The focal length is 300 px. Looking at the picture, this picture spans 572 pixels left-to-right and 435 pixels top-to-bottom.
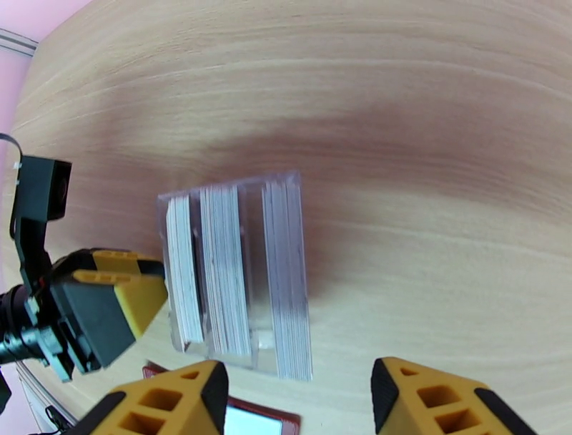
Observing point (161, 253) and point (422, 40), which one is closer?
point (422, 40)

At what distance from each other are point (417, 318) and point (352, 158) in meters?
0.115

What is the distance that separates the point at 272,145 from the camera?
20.3 cm

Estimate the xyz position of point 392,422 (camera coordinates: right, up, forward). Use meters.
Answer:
(0.027, -0.055, 0.066)

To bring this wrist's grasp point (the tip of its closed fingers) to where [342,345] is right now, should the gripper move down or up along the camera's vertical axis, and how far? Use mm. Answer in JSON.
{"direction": "down", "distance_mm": 34}

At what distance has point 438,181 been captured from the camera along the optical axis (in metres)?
0.176

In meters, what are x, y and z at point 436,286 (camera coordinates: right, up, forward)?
(0.091, -0.040, 0.178)

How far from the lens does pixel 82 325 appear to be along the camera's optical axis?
0.133 metres

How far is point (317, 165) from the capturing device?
196 mm

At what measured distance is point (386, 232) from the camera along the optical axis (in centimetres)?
18.6

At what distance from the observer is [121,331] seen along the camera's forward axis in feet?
0.476

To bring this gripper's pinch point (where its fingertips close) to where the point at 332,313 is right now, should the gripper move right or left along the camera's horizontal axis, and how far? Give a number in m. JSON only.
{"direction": "right", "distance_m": 0.022}

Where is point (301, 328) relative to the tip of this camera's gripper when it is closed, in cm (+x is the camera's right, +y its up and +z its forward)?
(0.0, 0.2, 4.2)

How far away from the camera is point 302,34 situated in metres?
0.195

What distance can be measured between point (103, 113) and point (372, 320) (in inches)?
12.64

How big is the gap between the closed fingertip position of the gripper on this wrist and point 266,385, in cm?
14.6

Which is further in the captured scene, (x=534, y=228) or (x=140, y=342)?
(x=140, y=342)

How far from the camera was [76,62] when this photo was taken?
10.80 inches

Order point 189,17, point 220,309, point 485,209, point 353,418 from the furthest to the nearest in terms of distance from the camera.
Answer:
1. point 189,17
2. point 353,418
3. point 485,209
4. point 220,309

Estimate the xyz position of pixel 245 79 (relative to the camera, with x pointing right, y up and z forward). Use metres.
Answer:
(-0.039, 0.111, 0.208)

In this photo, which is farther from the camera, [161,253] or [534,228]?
[161,253]

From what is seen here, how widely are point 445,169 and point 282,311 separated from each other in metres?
0.134

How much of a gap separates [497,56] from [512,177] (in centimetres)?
9.6

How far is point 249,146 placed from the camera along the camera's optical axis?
0.682 ft

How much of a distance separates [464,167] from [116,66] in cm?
34.6

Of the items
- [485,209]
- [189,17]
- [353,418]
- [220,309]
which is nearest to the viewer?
[220,309]

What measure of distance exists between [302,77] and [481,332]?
22.1 cm
